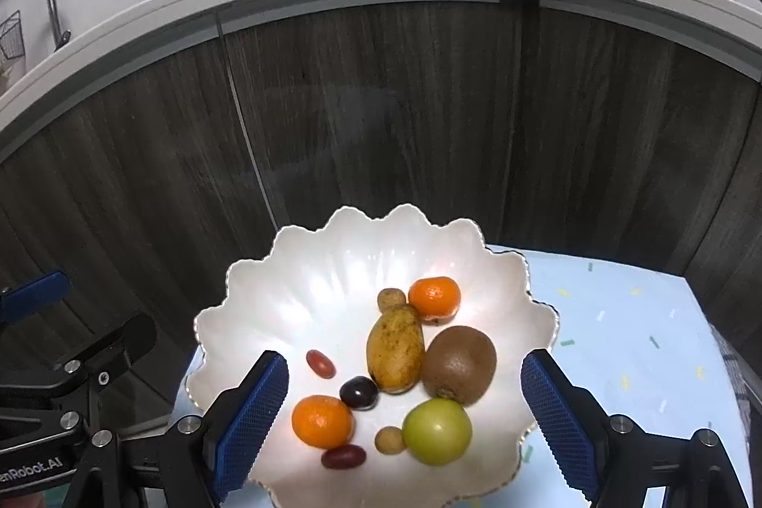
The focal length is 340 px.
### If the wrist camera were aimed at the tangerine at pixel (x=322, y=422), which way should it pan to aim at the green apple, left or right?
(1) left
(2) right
(2) right

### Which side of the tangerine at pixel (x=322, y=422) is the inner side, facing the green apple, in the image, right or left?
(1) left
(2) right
(2) right

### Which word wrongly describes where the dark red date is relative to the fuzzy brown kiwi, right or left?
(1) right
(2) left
(1) right

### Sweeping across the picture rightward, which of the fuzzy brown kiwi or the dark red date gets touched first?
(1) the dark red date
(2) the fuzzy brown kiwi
(1) the dark red date

